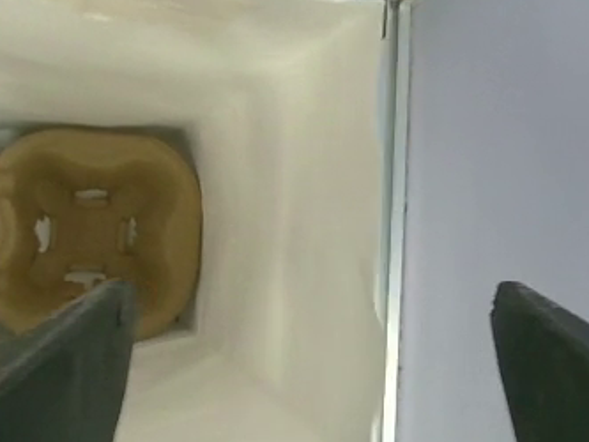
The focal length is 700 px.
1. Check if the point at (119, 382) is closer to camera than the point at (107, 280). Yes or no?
yes
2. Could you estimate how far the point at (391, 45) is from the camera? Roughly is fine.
47 cm
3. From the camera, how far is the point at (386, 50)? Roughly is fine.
47 cm
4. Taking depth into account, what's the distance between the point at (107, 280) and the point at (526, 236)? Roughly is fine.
23 cm
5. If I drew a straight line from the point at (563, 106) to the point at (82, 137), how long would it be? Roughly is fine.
24 cm
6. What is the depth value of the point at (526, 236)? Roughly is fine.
37 cm
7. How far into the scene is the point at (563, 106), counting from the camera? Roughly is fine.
35 cm
